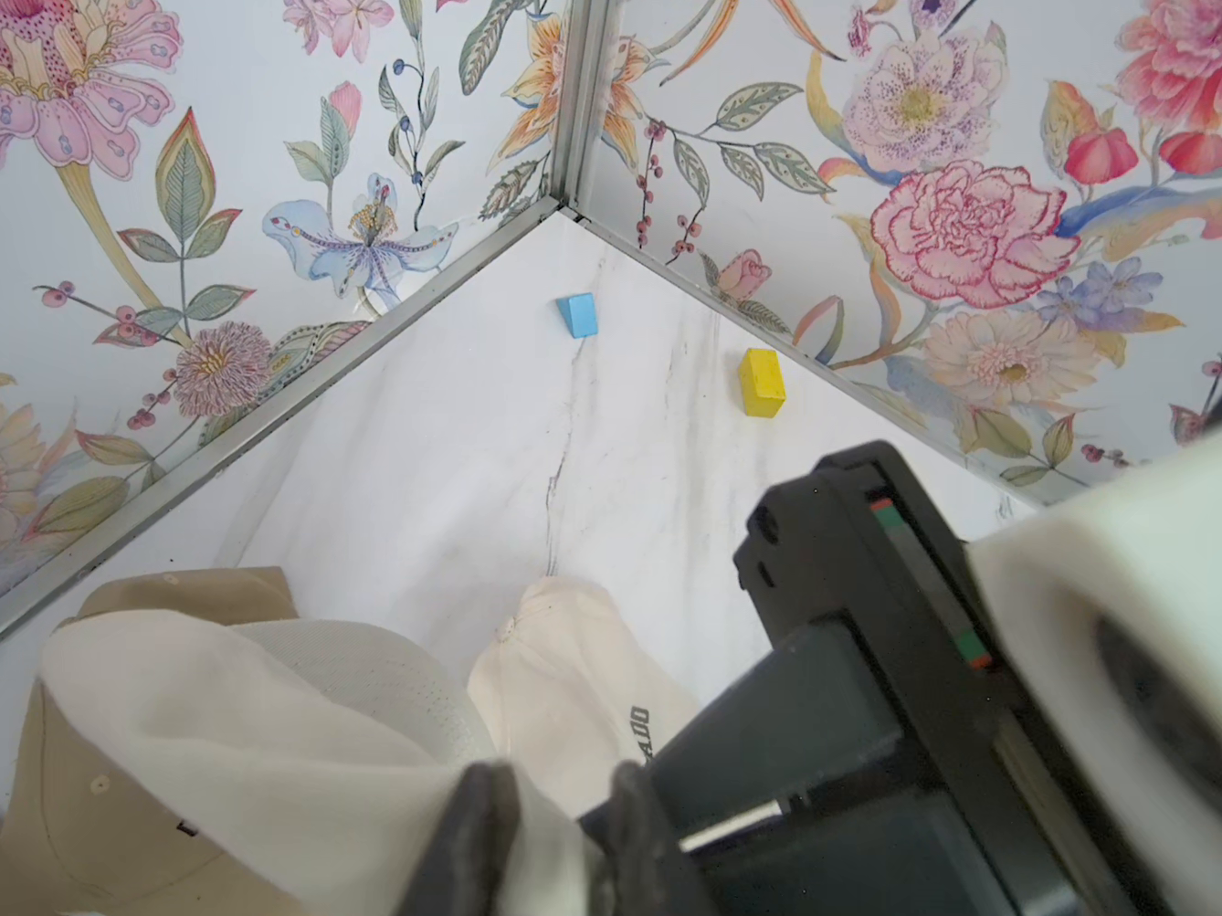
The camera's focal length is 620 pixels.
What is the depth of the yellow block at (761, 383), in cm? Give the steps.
Actual size: about 6.6 cm
Edges: (756, 349), (767, 416)
Apparent size = sqrt((767 - 756)^2 + (416 - 349)^2) = 68 px
Depth = focal length * actual size / apparent size = 620 * 6.6 / 68 = 60.2 cm
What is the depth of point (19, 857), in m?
0.314
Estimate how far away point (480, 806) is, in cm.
8.4
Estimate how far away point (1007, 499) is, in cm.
60.5
